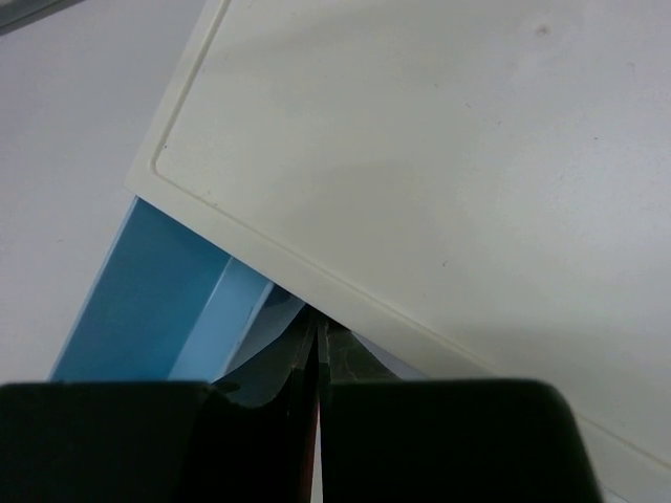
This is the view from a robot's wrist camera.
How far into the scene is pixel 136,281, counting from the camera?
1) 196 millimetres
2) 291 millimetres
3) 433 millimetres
1
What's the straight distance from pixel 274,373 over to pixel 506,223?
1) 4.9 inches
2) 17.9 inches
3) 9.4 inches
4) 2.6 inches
4
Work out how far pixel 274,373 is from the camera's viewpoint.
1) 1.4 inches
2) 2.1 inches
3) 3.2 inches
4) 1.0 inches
3
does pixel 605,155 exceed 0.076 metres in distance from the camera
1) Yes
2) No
1
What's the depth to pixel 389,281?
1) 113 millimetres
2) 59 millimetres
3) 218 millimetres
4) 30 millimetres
1
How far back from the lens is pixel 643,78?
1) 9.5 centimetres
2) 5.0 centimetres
1
